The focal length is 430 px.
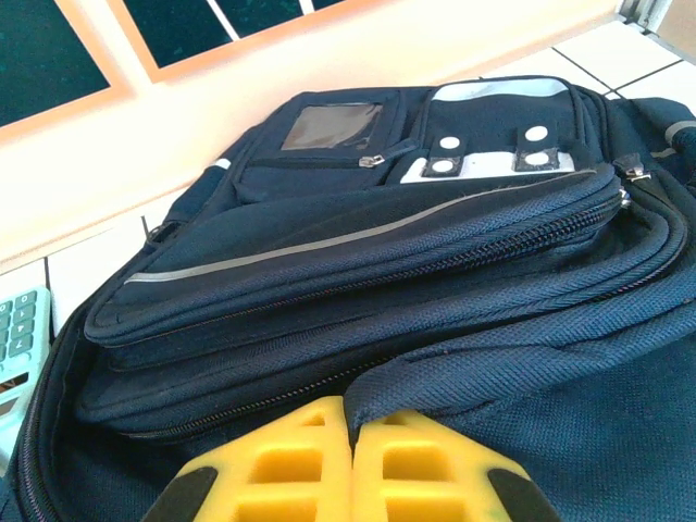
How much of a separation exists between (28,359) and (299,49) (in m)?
0.36

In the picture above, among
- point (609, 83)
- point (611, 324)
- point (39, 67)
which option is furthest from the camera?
point (609, 83)

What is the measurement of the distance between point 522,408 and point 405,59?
1.480ft

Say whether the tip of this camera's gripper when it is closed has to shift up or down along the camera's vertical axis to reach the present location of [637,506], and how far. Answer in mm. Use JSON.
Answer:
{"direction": "down", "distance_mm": 20}

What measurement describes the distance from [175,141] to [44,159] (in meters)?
0.11

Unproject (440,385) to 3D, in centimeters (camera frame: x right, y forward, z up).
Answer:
(1.8, 8.1, -2.3)

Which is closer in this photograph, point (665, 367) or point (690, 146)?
point (665, 367)

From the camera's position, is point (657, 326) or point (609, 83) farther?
point (609, 83)

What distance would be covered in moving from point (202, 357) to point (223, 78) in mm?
349

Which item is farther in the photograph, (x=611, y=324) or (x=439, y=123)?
(x=439, y=123)

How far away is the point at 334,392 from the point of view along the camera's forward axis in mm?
107

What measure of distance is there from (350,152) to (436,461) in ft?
0.94

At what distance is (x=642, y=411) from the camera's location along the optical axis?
0.351 feet

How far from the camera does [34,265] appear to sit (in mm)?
417

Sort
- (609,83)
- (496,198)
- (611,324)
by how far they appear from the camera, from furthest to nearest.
(609,83), (496,198), (611,324)

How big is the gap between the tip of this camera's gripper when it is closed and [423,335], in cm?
2.5

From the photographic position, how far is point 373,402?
0.08 m

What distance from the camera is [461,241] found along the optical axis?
0.379ft

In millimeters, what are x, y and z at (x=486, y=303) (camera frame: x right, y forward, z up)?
(33, 99, -9)

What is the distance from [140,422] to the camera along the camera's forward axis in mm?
117

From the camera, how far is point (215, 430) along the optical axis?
11.8 centimetres

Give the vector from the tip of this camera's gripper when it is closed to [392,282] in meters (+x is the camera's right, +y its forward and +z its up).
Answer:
(0.011, 0.027, 0.029)

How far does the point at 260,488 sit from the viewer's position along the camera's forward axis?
60 millimetres

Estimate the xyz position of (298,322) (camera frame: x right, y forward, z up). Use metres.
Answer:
(-0.013, 0.120, -0.016)

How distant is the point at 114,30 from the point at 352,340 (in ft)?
1.18

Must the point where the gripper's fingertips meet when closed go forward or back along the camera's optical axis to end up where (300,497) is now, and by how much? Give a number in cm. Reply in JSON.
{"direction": "back", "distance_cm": 3.5}

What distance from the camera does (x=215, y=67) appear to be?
390mm
